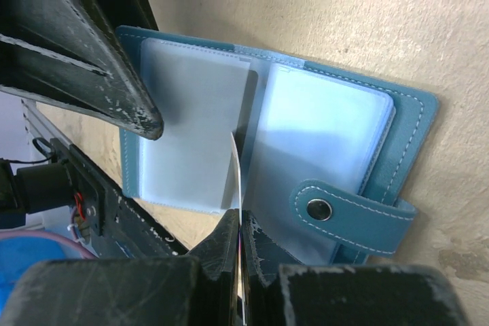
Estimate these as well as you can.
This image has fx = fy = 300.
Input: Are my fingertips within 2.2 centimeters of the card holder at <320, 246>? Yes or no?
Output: no
